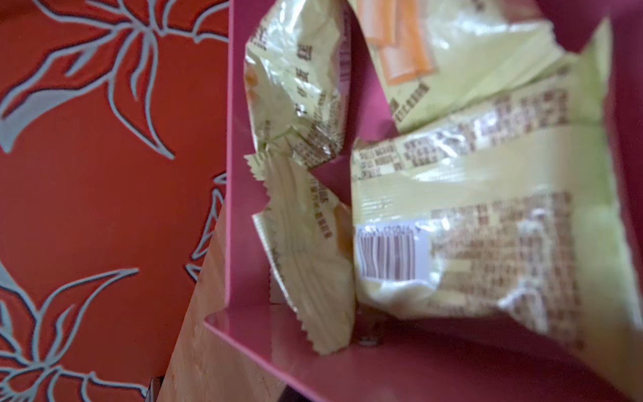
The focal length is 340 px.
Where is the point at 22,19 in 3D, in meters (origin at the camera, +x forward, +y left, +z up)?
(0.427, 0.324, 0.187)

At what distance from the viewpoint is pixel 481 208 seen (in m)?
0.063

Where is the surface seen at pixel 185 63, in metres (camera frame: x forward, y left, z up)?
(0.496, 0.180, 0.175)

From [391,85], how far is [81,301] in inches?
22.97

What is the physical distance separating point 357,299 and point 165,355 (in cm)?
60.3

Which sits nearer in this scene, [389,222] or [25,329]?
[389,222]

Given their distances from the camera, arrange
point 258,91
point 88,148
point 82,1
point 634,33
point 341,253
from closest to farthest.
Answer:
point 634,33
point 341,253
point 258,91
point 82,1
point 88,148

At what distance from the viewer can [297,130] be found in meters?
0.127

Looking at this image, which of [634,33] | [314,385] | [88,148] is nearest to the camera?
[634,33]

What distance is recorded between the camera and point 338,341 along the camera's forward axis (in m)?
0.091

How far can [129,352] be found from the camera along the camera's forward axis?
58.1 cm

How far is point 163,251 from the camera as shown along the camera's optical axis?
55.7 cm

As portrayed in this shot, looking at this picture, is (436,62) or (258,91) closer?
(436,62)

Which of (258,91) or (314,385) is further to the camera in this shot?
(258,91)

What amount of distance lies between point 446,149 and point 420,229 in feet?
0.059

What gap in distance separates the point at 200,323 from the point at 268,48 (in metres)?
0.391

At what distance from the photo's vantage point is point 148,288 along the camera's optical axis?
0.564 metres

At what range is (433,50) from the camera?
71 millimetres

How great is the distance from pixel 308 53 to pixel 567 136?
0.085 metres

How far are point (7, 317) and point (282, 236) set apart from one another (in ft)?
1.866

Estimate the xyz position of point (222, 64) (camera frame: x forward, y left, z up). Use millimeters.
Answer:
(513, 136, 183)

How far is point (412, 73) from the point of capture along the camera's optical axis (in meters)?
0.077

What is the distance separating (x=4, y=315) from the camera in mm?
503
